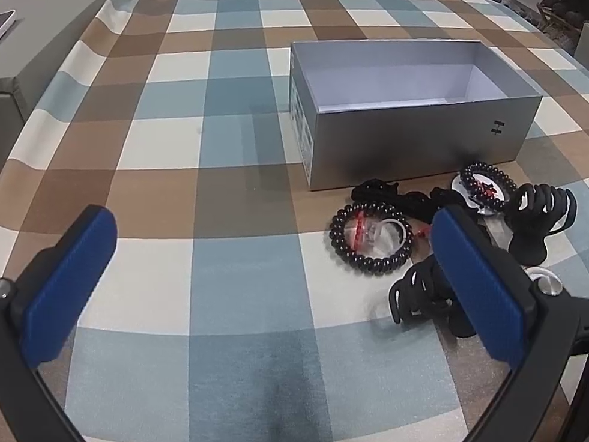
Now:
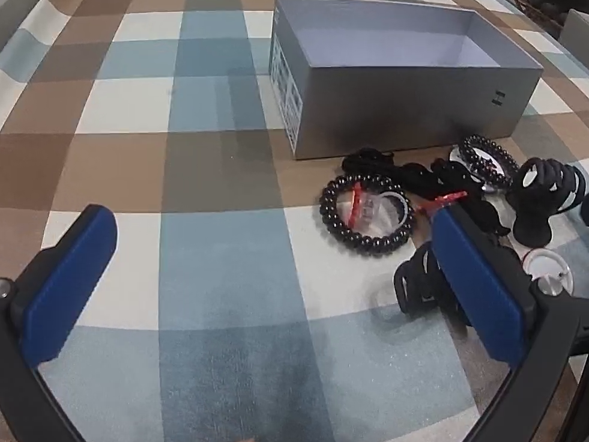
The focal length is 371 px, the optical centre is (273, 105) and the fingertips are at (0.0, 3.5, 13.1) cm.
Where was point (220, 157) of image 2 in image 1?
[243, 189]
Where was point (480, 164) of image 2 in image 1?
[479, 190]
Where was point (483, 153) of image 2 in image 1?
[485, 178]
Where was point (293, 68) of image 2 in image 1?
[306, 111]
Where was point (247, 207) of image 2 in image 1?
[266, 233]
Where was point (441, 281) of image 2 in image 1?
[427, 297]
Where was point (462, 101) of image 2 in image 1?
[462, 132]
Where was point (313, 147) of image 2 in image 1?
[325, 179]
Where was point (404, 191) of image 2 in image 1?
[405, 217]
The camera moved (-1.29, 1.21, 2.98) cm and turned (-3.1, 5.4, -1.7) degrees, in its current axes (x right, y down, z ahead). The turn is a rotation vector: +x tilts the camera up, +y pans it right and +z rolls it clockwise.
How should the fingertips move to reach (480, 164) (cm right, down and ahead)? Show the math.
Same point in image 1: (479, 190)
Lens distortion: large, but it has little effect on this depth
Corrected for the turn = (479, 190) rotated by (3.1, -5.4, 1.7) degrees = (431, 171)
Parallax in x = 431 - 480 = -49 px
Pixels from centre = 431 - 273 = 158 px
Depth = (focal length * move right - pixels from centre * move ahead) / parallax = (371 * (-1.29) - 158 * 2.98) / (-49) = (-478.59 - 470.84) / (-49) = -949.43 / (-49) = 19.4 cm
Right of the camera ≈ 12.3 cm
Down from the camera ≈ 3.5 cm
From the fingertips = (right, down, depth) - fingertips = (12.3, 3.5, 19.4) - (0.0, 3.5, 13.1) = (12.3, 0.0, 6.3) cm
Between the fingers? no
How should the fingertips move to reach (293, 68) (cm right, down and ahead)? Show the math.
Same point in image 1: (306, 111)
Lens distortion: small
Corrected for the turn = (306, 111) rotated by (3.1, -5.4, 1.7) degrees = (271, 91)
Parallax in y = 91 - 68 = 23 px
Pixels from centre = 91 - 105 = -14 px
Depth = (focal length * move down - pixels from centre * move ahead) / parallax = (371 * 1.21 - (-14) * 2.98) / 23 = (448.91 - (-41.72)) / 23 = 490.63 / 23 = 21.3 cm
Right of the camera = (x - centre x) * depth / focal length = (293 - 273) * 21.3 / 371 = 1.1 cm
Down from the camera = (y - centre y) * depth / focal length = (68 - 105) * 21.3 / 371 = -2.1 cm
From the fingertips = (right, down, depth) - fingertips = (1.1, -2.1, 21.3) - (0.0, 3.5, 13.1) = (1.1, -5.6, 8.2) cm
Between the fingers? no
